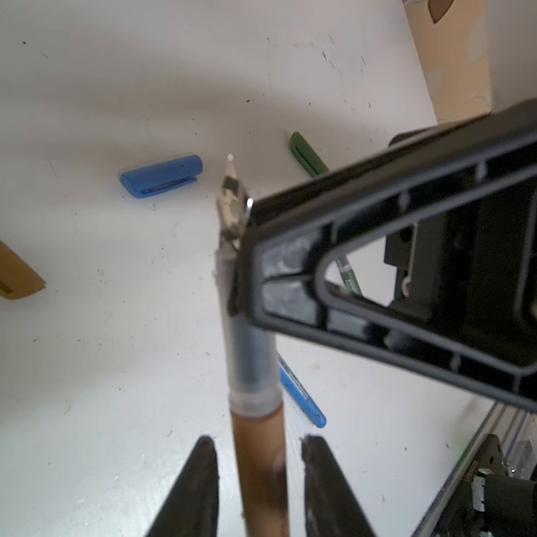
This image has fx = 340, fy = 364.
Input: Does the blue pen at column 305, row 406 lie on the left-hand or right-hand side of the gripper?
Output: right
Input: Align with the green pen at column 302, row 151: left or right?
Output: right
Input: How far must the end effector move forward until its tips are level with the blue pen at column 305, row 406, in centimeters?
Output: 12.6
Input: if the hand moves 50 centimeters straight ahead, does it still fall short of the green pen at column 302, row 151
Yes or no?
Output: no
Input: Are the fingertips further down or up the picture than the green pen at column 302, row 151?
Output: down
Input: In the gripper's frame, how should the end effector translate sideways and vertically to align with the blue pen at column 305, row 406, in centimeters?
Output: right: 3.5, down: 12.3
